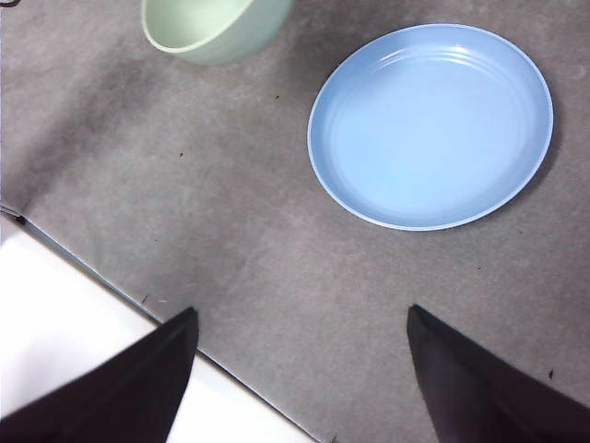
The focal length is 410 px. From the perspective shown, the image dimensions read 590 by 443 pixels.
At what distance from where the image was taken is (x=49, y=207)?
48.9cm

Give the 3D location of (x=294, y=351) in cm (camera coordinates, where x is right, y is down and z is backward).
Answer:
(-0.7, 10.9, -34.7)

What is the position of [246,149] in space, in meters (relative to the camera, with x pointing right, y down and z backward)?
(-0.058, -0.074, -0.431)

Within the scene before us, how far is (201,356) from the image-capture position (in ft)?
1.214

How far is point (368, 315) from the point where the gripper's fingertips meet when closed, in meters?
0.227

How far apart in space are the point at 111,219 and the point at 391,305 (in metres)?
0.312

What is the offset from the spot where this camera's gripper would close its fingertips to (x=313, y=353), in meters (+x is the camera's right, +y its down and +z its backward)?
(0.008, 0.079, -0.218)

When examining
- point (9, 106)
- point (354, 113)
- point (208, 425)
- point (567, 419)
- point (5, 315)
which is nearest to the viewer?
point (567, 419)

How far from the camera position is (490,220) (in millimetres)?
335

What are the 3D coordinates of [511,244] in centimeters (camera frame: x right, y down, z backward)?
(16.2, 1.9, -32.4)

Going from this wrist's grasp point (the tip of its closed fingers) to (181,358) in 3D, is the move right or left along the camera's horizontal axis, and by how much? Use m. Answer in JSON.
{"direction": "left", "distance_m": 0.032}

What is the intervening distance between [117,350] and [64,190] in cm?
21.2

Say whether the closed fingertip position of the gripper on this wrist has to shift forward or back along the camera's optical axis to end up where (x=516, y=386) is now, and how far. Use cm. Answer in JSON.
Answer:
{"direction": "back", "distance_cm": 4.5}

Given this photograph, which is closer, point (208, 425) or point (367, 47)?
point (208, 425)

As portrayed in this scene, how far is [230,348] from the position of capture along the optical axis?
36.5 cm

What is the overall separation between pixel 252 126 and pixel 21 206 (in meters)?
0.304

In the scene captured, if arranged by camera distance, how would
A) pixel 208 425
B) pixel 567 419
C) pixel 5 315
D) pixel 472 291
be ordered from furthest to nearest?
1. pixel 5 315
2. pixel 208 425
3. pixel 472 291
4. pixel 567 419

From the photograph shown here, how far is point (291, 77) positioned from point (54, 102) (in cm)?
33.3

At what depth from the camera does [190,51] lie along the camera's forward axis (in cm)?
30.0

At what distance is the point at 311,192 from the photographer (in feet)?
1.289

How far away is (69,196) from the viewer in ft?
1.594

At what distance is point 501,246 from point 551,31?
0.208 metres

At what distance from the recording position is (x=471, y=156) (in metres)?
0.353

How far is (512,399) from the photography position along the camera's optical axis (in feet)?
0.244

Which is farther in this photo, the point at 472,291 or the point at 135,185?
the point at 135,185

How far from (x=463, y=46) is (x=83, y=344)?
0.459m
